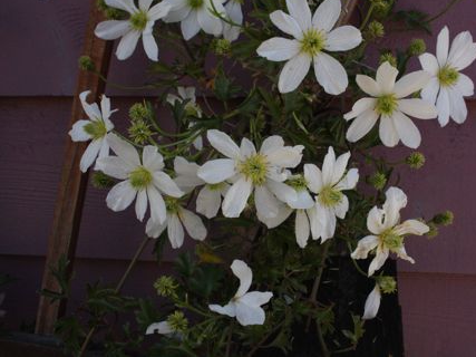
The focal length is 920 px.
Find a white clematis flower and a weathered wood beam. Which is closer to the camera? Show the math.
White clematis flower: at (252, 173), depth ≈ 53.8 cm
Weathered wood beam: at (71, 176), depth ≈ 72.2 cm
Compare the depths: 53.8 < 72.2
Answer: white clematis flower
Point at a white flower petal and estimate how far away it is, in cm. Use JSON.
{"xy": [279, 49], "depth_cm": 53.8}
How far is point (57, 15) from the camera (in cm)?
74.4
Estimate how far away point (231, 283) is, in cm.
65.5
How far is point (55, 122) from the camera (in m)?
0.762
